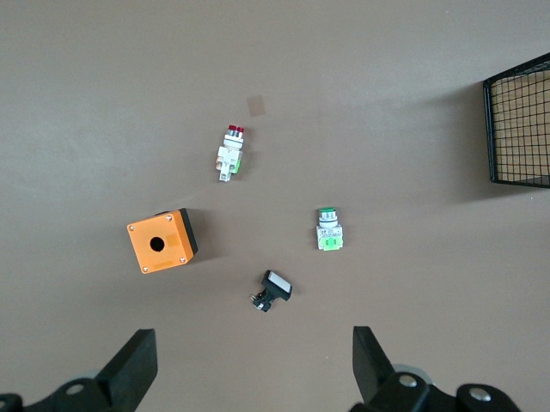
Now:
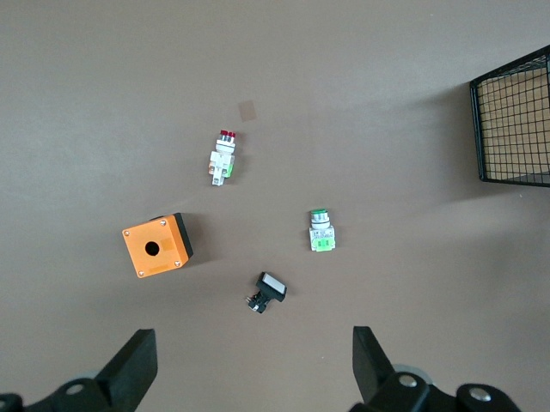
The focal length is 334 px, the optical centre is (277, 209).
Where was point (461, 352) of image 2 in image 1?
[467, 354]
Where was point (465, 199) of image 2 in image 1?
[475, 200]
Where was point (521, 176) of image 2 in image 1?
[535, 178]
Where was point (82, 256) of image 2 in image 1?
[84, 250]
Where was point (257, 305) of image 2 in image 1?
[262, 304]
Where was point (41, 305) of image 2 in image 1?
[43, 300]
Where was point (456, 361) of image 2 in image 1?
[462, 364]
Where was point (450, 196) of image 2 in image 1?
[460, 196]
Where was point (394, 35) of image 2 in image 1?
[407, 32]
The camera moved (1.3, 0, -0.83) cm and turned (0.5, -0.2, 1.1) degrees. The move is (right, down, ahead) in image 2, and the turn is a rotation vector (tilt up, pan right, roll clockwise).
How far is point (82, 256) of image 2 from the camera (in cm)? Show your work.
In image 1: (84, 250)
Lens distortion: small
With the camera's turn undone = (84, 250) rotated by (-0.5, 0.2, -1.1) degrees = (86, 257)
Disparity in x = 86 - 82 = 4 px, too small to triangulate
Estimated depth ≈ 55.6 cm
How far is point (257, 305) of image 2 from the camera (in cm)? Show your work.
In image 1: (262, 304)
Lens distortion: small
With the camera's turn undone = (262, 304) rotated by (-0.5, 0.2, -1.1) degrees = (265, 307)
Disparity in x = 265 - 257 = 8 px, too small to triangulate
Estimated depth ≈ 54.2 cm
